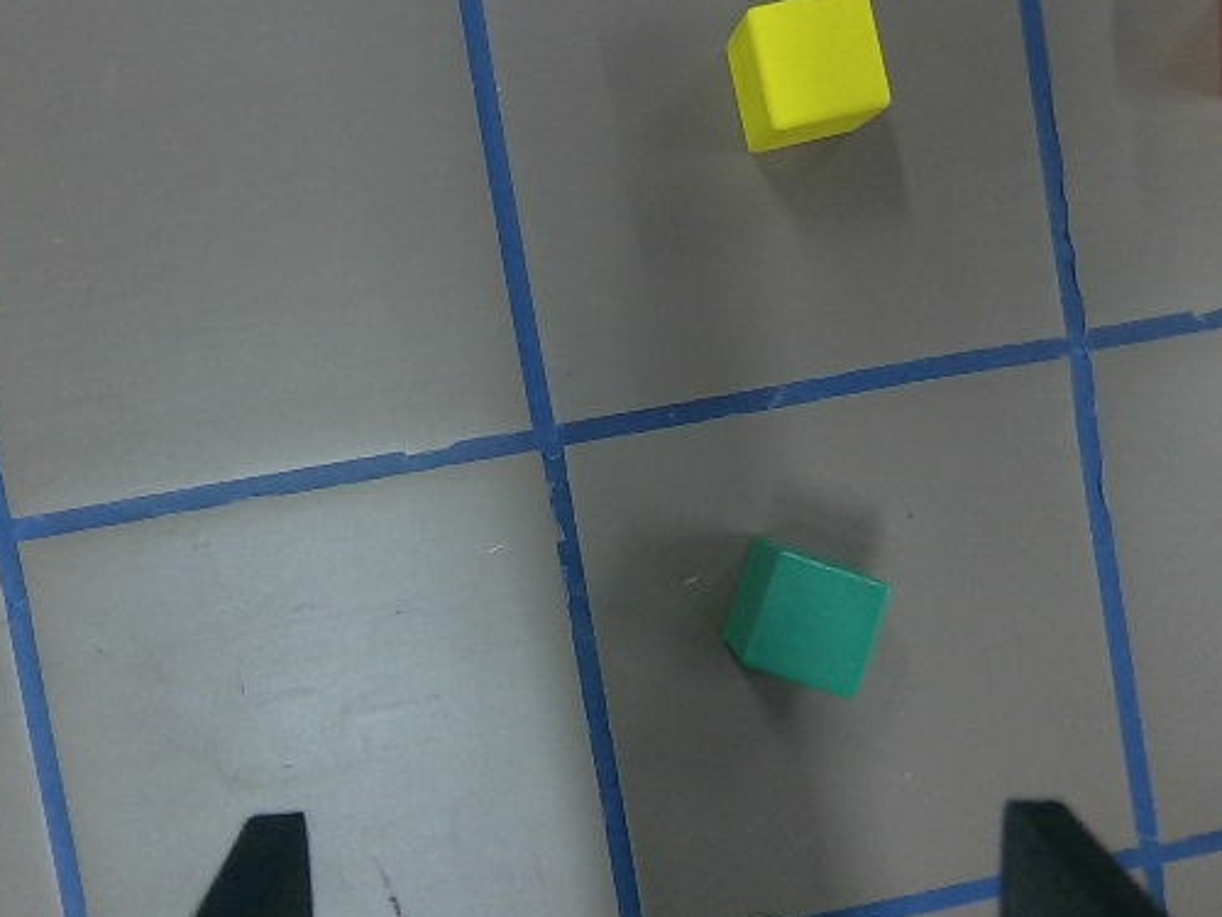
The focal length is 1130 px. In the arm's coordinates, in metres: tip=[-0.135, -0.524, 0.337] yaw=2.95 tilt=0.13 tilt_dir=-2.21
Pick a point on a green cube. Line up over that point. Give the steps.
Green cube: at (805, 622)
Where the gripper would land: (551, 559)
Gap right in the picture ~ 0.099 m
Gap up in the picture ~ -0.023 m
Picture right, in the arm's axes = (cos(yaw), sin(yaw)) = (cos(2.95), sin(2.95)) = (-0.982, 0.190)
Picture up, in the arm's axes = (-sin(yaw), cos(yaw)) = (-0.190, -0.982)
Move = gap right * picture right + gap up * picture up = 0.099 * (-0.982, 0.190) + (-0.023) * (-0.190, -0.982) = (-0.093, 0.041) m
Goal = tip + move = (-0.135, -0.524) + (-0.093, 0.041) = (-0.228, -0.483) m
Distance to move = sqrt((-0.093)**2 + 0.041**2) = 0.102 m
Lined up before the move (within 0.02 m)? 0.102 >= 0.02, so no
